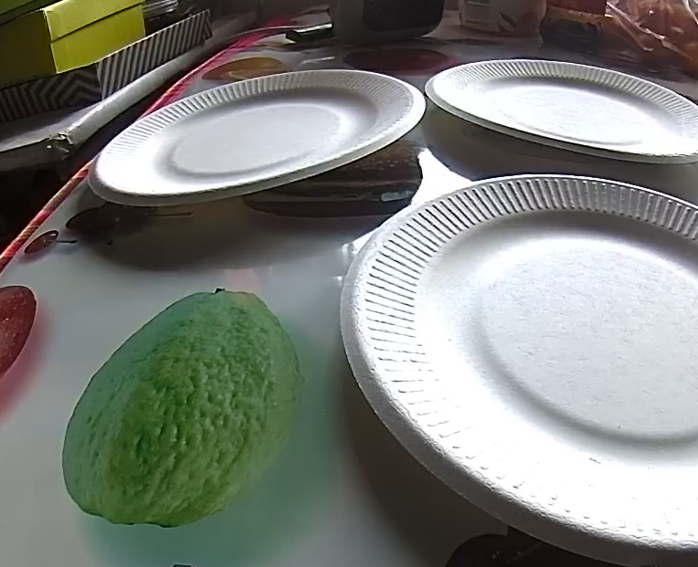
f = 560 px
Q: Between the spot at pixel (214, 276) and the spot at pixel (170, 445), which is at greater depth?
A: The spot at pixel (214, 276).
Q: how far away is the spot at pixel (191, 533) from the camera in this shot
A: About 12.3 cm.
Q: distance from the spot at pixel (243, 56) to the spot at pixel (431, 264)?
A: About 37.0 cm.
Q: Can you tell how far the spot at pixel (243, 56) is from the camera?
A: About 47.6 cm.
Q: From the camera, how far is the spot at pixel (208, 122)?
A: About 32.7 cm.
